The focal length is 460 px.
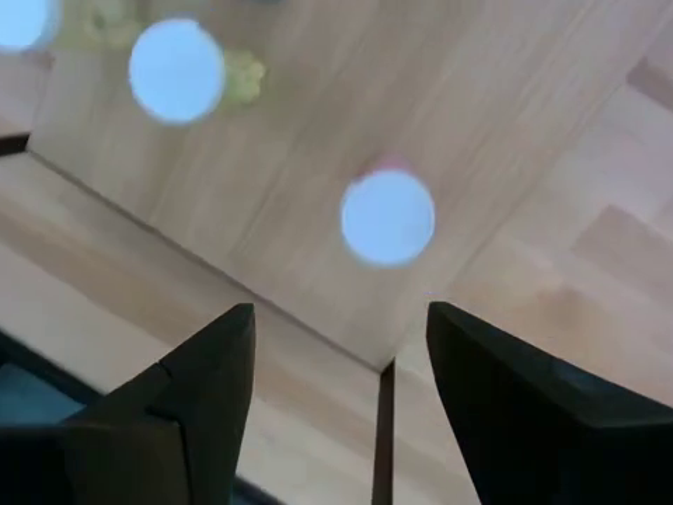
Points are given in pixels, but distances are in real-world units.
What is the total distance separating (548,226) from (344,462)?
19.1cm

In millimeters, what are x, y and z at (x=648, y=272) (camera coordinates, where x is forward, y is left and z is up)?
(234, -153, -10)

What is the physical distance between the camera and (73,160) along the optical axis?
200 millimetres

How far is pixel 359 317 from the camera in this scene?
0.211 metres

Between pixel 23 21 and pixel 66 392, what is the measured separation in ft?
0.864

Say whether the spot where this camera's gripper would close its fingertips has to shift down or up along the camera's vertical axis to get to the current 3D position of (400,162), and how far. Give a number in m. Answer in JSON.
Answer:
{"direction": "up", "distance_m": 0.054}

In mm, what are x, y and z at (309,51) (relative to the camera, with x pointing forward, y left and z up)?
(174, 11, 77)

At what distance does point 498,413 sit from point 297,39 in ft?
0.492

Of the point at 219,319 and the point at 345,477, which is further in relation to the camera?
the point at 345,477

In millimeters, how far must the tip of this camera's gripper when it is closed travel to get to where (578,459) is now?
57

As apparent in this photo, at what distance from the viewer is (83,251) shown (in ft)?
0.879

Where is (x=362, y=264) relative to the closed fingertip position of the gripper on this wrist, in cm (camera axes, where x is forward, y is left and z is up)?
(9.2, -0.8, 1.3)

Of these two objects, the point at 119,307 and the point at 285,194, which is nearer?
the point at 285,194

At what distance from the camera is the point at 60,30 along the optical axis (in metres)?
0.127

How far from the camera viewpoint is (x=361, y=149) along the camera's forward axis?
0.185 meters

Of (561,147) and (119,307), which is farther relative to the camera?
(119,307)

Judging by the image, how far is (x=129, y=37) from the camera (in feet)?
0.560

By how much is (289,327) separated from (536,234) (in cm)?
14.2

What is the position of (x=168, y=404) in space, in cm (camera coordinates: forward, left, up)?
(6.0, 2.3, -2.0)

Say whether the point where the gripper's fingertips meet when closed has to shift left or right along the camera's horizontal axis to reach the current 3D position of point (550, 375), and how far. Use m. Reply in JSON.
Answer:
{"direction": "right", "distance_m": 0.029}

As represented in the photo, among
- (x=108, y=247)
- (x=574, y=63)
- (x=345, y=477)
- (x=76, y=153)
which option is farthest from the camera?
(x=345, y=477)

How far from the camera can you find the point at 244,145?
0.190m

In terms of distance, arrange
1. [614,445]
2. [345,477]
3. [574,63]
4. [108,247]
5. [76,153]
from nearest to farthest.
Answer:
[614,445]
[574,63]
[76,153]
[108,247]
[345,477]

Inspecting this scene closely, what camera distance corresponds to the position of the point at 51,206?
0.855 feet

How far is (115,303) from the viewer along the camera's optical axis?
278 mm

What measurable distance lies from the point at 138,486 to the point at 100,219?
0.814ft

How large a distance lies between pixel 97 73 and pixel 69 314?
16.9 cm
